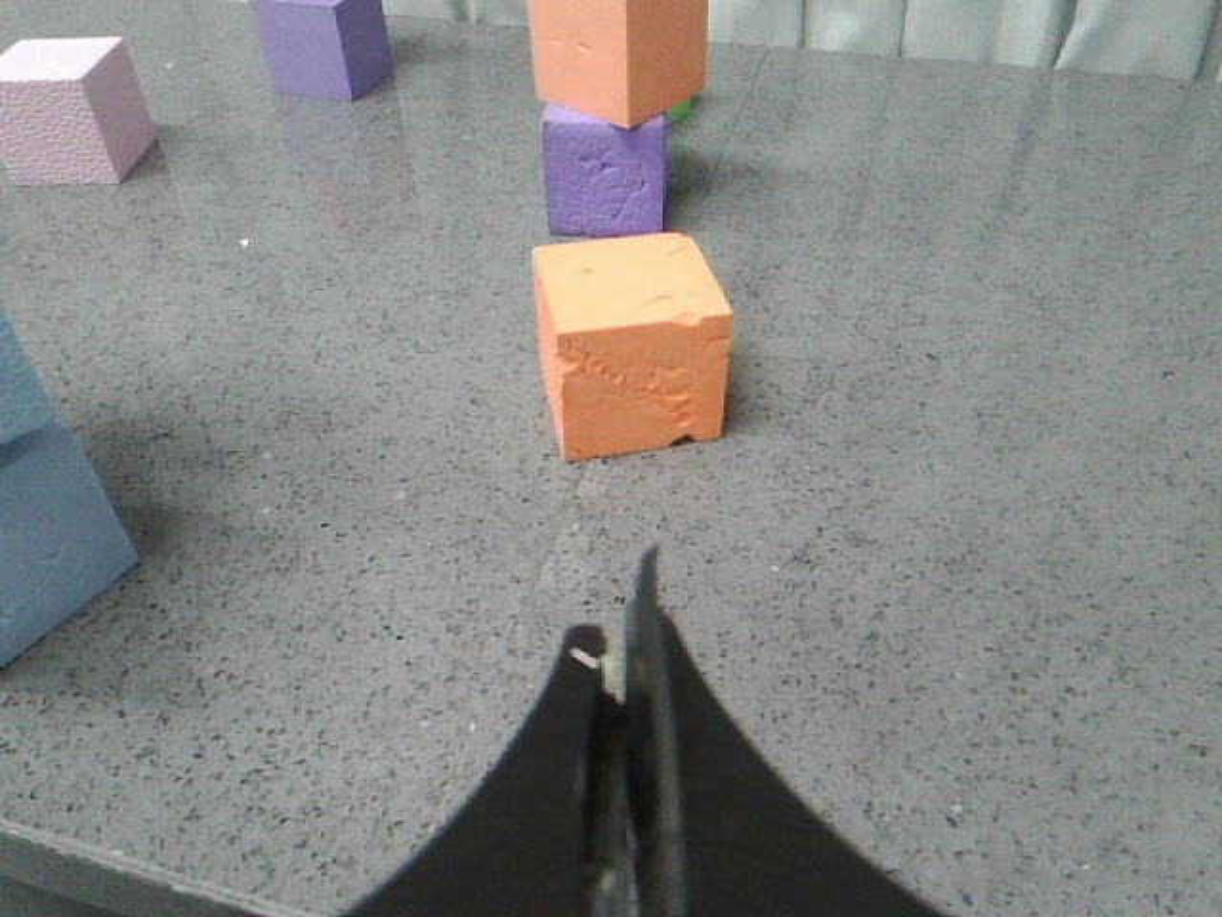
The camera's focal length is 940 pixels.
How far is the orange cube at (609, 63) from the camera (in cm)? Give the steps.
Actual span ≈ 8.2 cm
Endpoints: (533, 63), (705, 63)
Span in pixels = 705 − 533 = 172 px
Depth = focal length × actual span / span in pixels = 940 × 8.2 / 172 = 44.8 cm
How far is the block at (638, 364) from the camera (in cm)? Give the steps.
Actual span ≈ 8.1 cm
Endpoints: (625, 236), (648, 447)
Span in pixels = √((648 − 625)² + (447 − 236)²) = 212 px
Depth = focal length × actual span / span in pixels = 940 × 8.1 / 212 = 35.9 cm
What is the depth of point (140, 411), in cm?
38.4
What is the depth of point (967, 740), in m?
0.268
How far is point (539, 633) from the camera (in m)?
0.297
